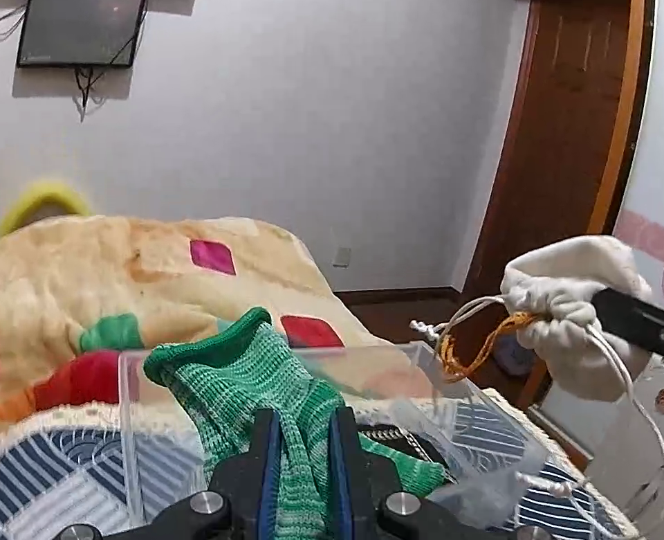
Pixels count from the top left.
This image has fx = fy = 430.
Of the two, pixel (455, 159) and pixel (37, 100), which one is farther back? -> Pixel (455, 159)
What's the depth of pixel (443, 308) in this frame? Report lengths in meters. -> Approximately 2.374 meters
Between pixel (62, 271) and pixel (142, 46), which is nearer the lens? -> Pixel (62, 271)
